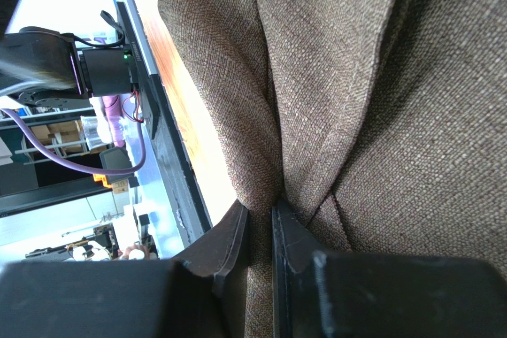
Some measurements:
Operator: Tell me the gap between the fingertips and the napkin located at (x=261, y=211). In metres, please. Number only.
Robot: 0.022
